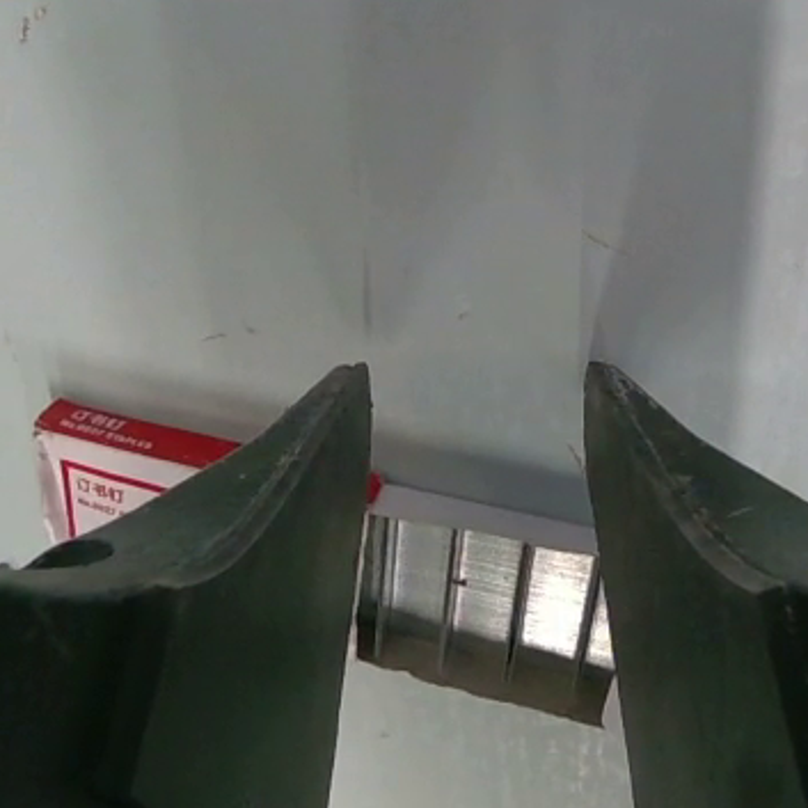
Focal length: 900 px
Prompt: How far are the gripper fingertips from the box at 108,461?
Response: 0.078 meters

